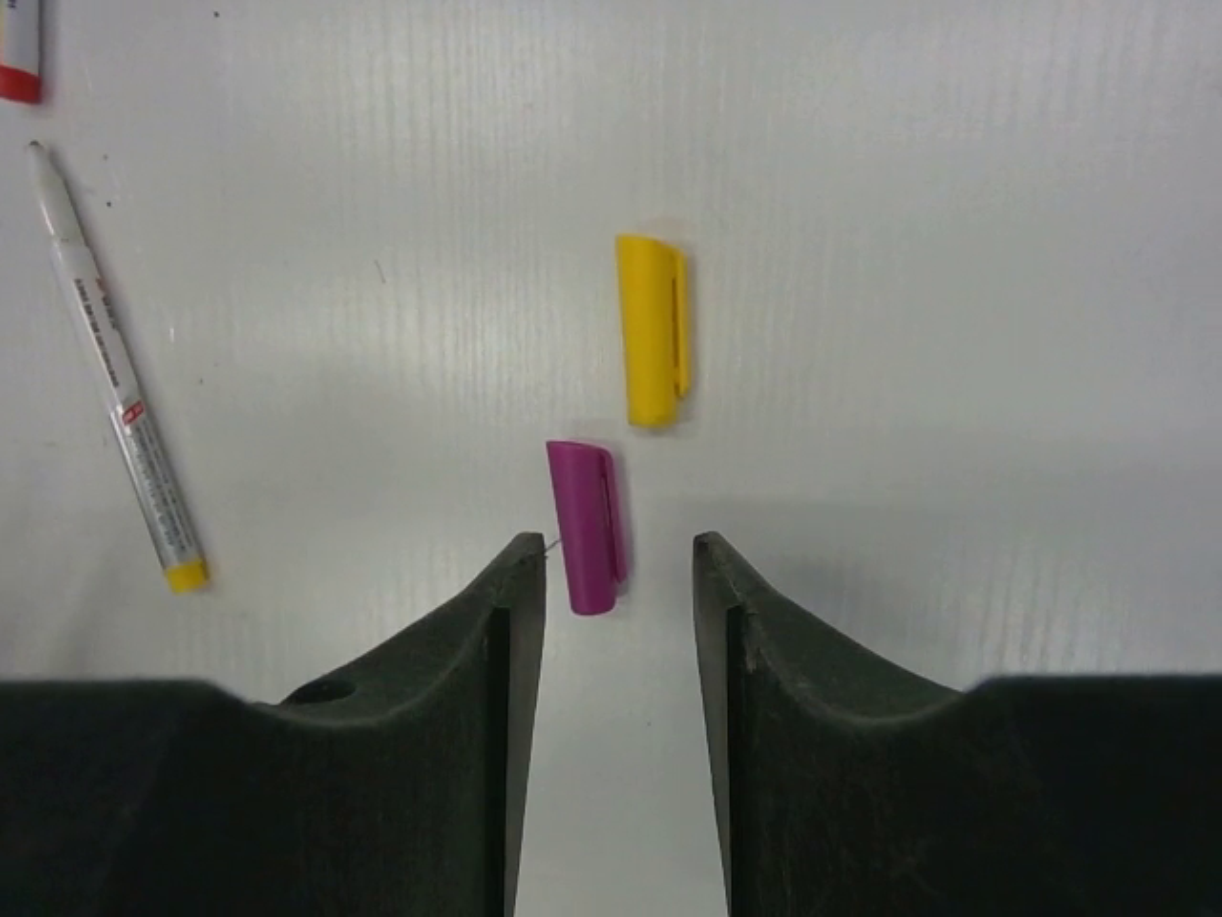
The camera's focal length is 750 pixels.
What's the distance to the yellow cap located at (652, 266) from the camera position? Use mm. 160 millimetres.
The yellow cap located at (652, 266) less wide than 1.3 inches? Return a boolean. True
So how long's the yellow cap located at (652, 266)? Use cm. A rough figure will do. 4 centimetres.
